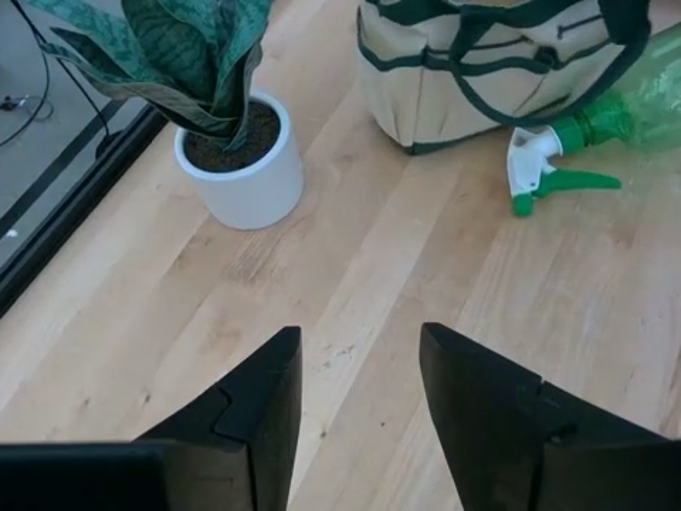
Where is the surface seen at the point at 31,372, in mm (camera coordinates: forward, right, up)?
(360, -254, -96)

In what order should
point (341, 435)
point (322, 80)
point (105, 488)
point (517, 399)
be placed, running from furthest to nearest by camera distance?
point (322, 80) → point (341, 435) → point (517, 399) → point (105, 488)

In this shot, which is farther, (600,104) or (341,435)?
(600,104)

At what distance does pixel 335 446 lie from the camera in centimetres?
31.2

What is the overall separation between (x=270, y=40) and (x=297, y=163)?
219mm

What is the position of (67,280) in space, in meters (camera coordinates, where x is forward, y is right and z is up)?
(0.398, -0.246, -0.022)

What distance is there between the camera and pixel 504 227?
0.377 meters

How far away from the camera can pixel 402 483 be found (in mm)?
297

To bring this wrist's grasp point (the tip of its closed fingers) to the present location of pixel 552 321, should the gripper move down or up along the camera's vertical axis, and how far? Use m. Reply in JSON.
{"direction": "down", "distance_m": 0.027}

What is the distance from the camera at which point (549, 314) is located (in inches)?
13.38

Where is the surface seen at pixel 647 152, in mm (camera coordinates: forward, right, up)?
(381, 246, 83)

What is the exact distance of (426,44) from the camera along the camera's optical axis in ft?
1.010

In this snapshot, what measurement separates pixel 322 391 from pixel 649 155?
331mm

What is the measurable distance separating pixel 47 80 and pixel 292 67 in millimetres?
1909

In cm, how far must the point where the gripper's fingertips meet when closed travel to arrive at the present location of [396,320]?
24.5

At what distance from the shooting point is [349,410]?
322 mm

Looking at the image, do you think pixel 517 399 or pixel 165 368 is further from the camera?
pixel 165 368

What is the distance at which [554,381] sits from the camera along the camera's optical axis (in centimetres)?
31.8

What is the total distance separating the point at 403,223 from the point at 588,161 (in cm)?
16.5

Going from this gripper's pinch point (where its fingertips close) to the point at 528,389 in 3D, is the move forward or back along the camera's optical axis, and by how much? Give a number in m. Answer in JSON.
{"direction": "back", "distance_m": 0.037}

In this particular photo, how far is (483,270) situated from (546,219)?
70 millimetres

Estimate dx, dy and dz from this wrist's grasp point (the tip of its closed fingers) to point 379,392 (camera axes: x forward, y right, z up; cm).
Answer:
(21.6, 2.3, -7.7)

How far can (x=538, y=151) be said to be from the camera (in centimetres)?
38.6

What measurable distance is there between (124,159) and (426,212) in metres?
0.299

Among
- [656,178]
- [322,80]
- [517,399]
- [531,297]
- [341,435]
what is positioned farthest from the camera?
[322,80]

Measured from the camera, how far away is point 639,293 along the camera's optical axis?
0.341 meters
